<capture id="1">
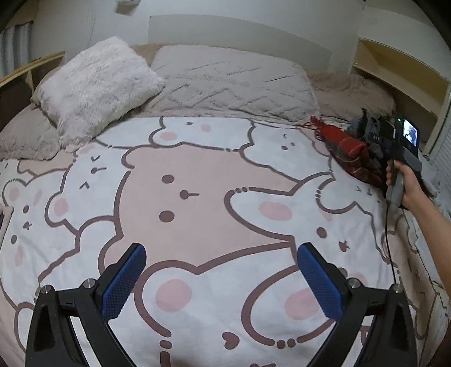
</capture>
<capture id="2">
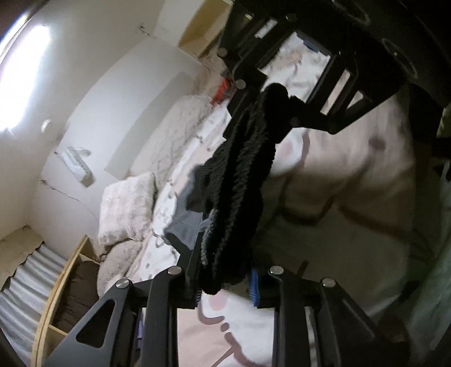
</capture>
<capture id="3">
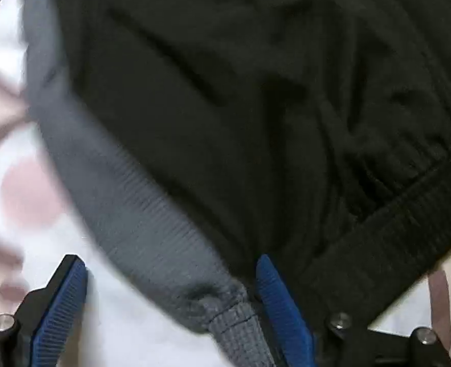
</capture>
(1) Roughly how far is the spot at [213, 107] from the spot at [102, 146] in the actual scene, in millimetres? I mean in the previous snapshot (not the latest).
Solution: As the crow flies, the spot at [213, 107] to the spot at [102, 146] is 926 mm.
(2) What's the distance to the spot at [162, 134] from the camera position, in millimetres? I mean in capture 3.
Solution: The spot at [162, 134] lies at roughly 127 mm from the camera.
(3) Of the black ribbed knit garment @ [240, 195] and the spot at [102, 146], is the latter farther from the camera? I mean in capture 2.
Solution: yes
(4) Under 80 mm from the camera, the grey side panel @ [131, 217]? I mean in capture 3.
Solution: no
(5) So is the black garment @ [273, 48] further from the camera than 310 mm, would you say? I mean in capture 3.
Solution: no
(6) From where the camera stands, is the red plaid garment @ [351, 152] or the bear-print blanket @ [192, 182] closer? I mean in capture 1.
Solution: Of the red plaid garment @ [351, 152] and the bear-print blanket @ [192, 182], the shallower in depth is the bear-print blanket.
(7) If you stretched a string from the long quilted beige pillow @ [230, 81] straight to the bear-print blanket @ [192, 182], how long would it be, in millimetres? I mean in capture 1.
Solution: Straight-line distance, the long quilted beige pillow @ [230, 81] to the bear-print blanket @ [192, 182]: 413 mm.
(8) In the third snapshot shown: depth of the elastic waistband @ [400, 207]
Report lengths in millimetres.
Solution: The z-distance from the camera to the elastic waistband @ [400, 207] is 123 mm.
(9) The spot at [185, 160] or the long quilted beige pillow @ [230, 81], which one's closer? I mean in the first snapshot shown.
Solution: Of the two, the long quilted beige pillow @ [230, 81] and the spot at [185, 160], the one nearest the camera is the spot at [185, 160].
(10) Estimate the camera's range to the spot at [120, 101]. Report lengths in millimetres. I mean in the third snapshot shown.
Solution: From where the picture was taken, the spot at [120, 101] is about 133 mm away.
